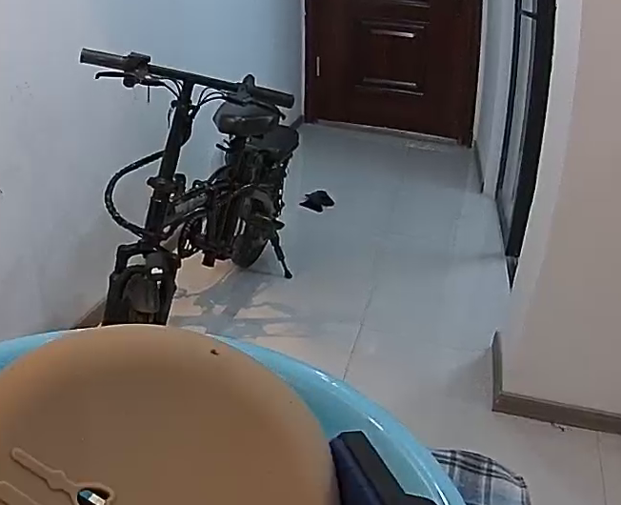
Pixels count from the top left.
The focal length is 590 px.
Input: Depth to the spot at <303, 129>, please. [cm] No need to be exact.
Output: 389
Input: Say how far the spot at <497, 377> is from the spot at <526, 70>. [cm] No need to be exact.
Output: 148
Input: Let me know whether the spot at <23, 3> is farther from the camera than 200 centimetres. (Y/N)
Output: N
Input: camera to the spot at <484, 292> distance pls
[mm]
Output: 2168
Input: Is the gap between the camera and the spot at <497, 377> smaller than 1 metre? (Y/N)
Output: N
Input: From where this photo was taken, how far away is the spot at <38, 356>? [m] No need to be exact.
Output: 0.10
